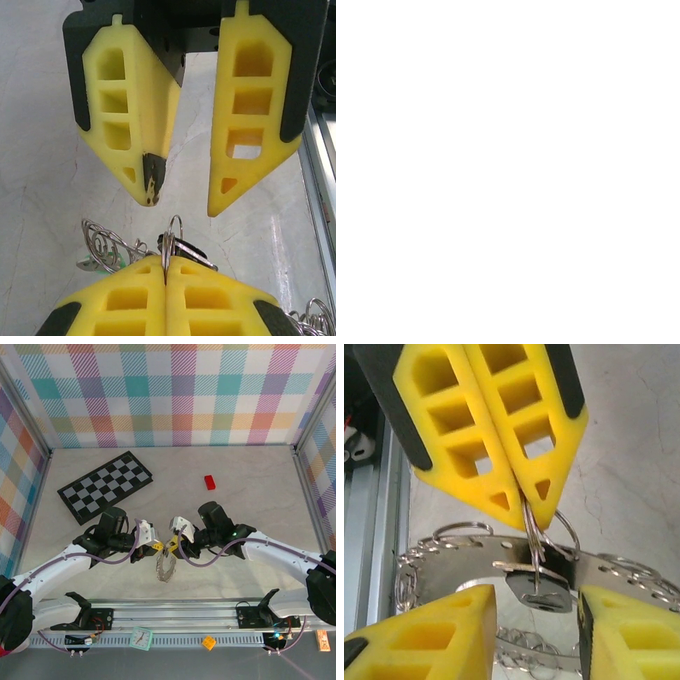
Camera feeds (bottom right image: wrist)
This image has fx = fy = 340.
Along the gripper's pointing direction, would the black-headed key located at (x=540, y=593) lie beyond a 5 cm advance?
=> No.
